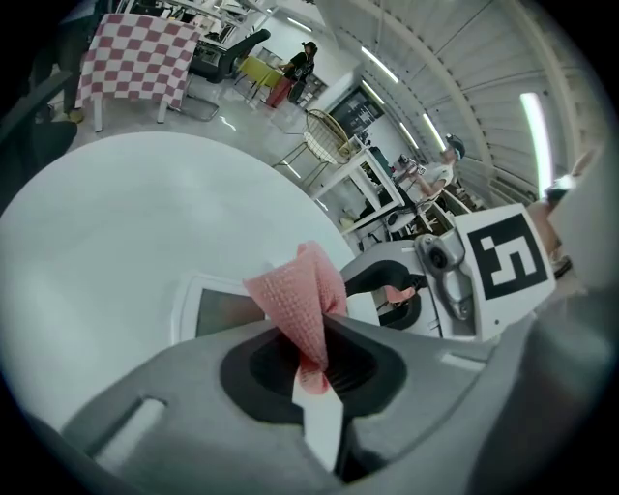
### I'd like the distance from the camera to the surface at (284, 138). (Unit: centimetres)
192.2 cm from the camera.

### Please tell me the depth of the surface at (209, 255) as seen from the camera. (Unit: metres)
0.109 m, roughly.

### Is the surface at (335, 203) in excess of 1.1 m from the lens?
Yep.

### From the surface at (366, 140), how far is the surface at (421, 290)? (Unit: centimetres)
About 551.9 cm.

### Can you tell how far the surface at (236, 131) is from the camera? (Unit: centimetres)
127.6 cm, roughly.

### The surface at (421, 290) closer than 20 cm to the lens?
Yep.

